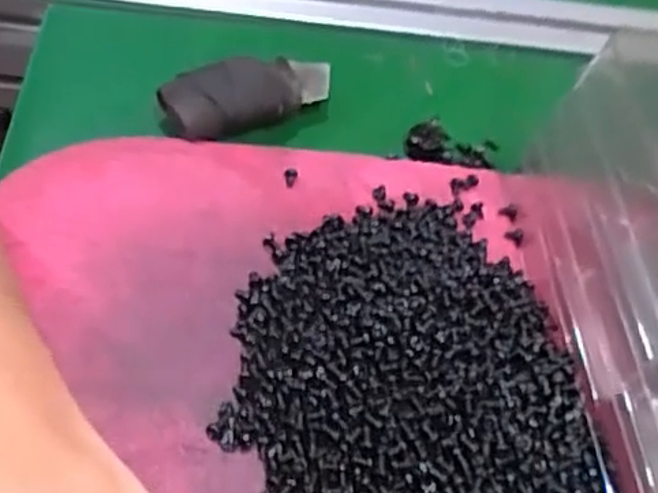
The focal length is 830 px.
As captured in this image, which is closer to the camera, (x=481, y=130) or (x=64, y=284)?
(x=64, y=284)

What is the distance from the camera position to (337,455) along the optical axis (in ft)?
0.808

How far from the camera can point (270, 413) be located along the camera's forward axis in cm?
25.4

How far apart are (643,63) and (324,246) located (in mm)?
127

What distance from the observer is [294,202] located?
1.012 feet

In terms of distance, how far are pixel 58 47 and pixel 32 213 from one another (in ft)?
0.471

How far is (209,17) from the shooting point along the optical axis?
1.246 feet

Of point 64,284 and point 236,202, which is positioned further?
point 236,202

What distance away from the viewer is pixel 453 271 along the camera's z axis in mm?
287

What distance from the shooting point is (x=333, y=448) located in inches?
9.72

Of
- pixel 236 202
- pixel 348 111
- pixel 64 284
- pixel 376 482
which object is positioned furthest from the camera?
pixel 348 111

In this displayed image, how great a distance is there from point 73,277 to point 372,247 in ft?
0.338

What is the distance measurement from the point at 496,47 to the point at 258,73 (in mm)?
128

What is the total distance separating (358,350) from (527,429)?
0.054m

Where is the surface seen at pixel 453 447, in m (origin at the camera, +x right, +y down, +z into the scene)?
(0.036, 0.058, 0.252)

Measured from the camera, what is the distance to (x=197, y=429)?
251mm

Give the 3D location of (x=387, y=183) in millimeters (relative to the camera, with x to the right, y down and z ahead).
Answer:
(22, -24, 319)

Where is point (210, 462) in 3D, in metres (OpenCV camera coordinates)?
(-0.035, 0.064, 0.248)

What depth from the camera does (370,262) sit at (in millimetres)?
288

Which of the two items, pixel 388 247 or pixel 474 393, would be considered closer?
pixel 474 393

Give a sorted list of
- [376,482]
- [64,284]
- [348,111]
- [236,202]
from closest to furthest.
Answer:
[376,482] → [64,284] → [236,202] → [348,111]

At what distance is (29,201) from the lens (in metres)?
0.289
